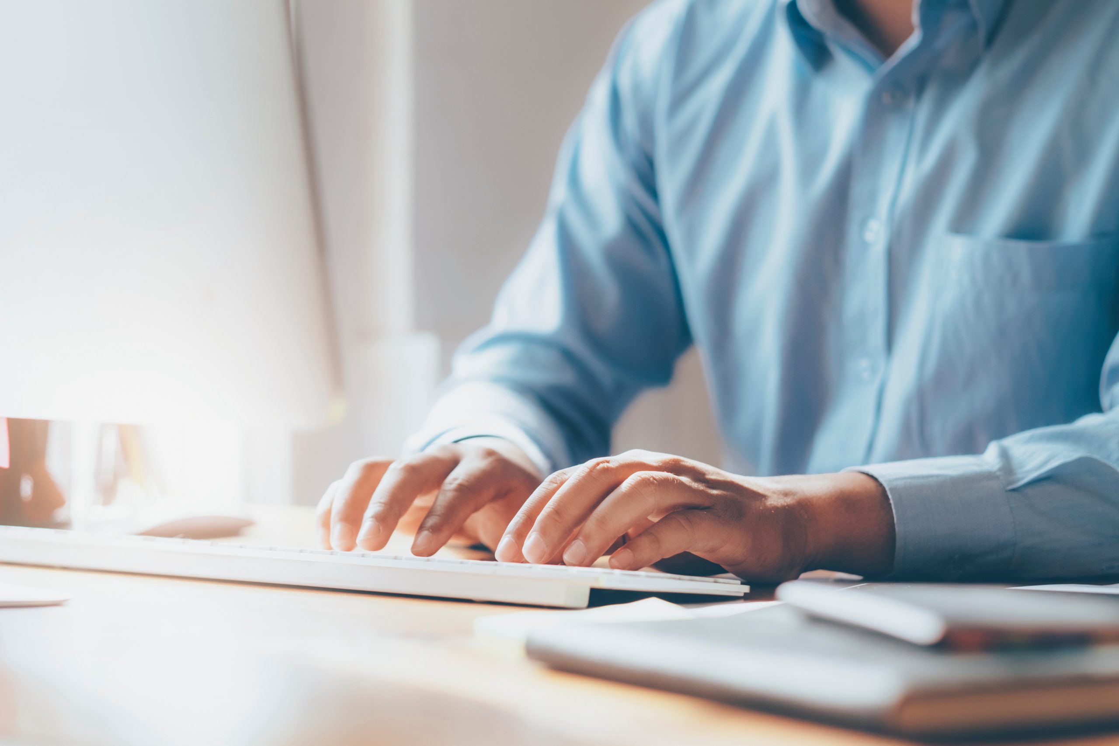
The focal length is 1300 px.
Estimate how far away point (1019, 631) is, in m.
0.467
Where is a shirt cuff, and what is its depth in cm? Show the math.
Position in the image: (949, 518)
Opposite edges: (873, 464), (1009, 572)
Apparent size = sqrt((1009 - 873)^2 + (572 - 464)^2) = 174 px
Real size ≈ 10.0 cm
Distance = focal length * real size / apparent size = 1300 * 10.0 / 174 = 74.7 cm
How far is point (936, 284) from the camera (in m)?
1.026
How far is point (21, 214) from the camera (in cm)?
74.4
